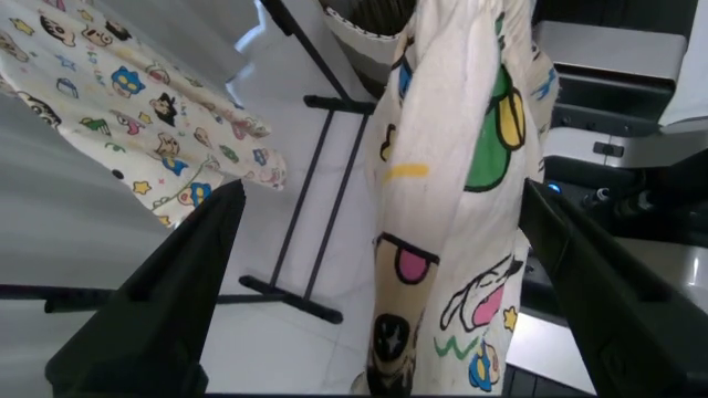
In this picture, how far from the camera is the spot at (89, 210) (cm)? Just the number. 114.3
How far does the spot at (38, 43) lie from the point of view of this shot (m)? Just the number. 0.434
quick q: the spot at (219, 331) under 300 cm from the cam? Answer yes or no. Yes
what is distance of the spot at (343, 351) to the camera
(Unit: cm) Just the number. 110.7
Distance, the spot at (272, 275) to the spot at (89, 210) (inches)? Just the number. 24.6
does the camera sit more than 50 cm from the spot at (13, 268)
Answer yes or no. Yes
